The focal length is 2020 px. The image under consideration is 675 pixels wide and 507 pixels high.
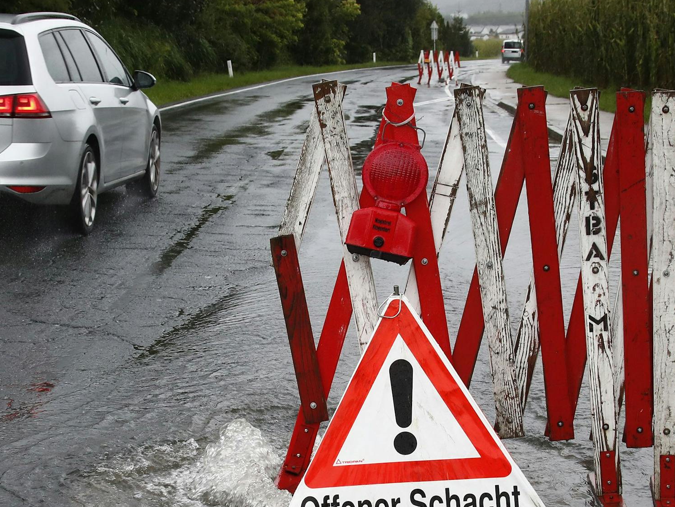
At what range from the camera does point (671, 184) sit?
6.67 m

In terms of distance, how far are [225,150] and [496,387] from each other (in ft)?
72.5

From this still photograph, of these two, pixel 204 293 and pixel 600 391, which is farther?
pixel 204 293

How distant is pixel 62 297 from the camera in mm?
12688

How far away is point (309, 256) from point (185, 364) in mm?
5064

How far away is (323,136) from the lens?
6.80m

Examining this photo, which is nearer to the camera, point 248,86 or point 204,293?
point 204,293

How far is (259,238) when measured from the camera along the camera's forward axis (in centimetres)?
1662

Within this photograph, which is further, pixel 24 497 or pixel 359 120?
pixel 359 120

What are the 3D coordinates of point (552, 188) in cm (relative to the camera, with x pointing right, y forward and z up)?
(74, 696, 22)

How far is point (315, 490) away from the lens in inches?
238

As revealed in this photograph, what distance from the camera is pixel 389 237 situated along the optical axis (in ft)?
21.1

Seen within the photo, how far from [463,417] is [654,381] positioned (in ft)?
3.37

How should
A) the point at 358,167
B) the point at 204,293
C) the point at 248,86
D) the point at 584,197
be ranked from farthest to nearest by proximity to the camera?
1. the point at 248,86
2. the point at 358,167
3. the point at 204,293
4. the point at 584,197

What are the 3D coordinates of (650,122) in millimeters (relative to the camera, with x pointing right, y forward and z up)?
(1033, 6673, 431)

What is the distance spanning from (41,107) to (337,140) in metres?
8.33

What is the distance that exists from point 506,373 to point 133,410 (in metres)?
2.54

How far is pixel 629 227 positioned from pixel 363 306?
93 centimetres

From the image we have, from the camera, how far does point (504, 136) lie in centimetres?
3208

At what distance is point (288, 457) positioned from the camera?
7.17m

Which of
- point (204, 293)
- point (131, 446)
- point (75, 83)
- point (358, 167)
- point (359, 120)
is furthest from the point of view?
point (359, 120)

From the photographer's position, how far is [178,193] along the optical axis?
2121cm

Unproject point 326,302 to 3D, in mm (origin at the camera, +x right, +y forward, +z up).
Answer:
(-71, 12679, -307)
